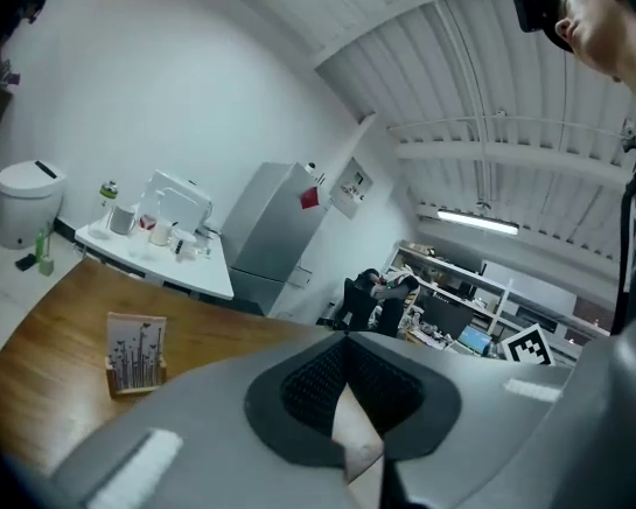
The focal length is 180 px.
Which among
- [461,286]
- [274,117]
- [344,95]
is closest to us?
[274,117]

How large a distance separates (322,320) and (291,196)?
1.848 metres

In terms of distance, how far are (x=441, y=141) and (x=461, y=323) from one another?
2.292 m

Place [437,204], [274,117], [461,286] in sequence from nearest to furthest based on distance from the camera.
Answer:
[274,117] → [461,286] → [437,204]

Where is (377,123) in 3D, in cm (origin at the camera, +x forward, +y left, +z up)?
(185.5, -71.9, 169.5)

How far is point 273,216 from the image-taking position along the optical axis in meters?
1.189

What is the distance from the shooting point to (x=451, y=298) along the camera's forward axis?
6.898ft

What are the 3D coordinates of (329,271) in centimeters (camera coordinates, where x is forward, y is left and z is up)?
(223.3, -14.6, -21.6)

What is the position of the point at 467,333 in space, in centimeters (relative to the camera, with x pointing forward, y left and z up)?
(147.1, -164.2, -91.1)

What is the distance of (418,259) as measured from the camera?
3.082m

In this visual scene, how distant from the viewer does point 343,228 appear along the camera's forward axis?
213.0 cm

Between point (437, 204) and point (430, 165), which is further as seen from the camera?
point (437, 204)

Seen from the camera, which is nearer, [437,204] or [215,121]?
[215,121]

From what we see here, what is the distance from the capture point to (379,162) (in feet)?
6.885

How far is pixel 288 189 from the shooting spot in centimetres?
117.9

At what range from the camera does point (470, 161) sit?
1.597 m

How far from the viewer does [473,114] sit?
41.83 inches

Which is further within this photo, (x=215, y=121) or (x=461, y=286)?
(x=461, y=286)

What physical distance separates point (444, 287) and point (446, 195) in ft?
5.407

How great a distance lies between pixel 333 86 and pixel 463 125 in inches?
60.34

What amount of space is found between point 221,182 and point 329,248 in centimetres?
132.8

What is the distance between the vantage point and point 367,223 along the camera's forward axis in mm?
2331

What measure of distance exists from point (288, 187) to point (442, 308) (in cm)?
230.8
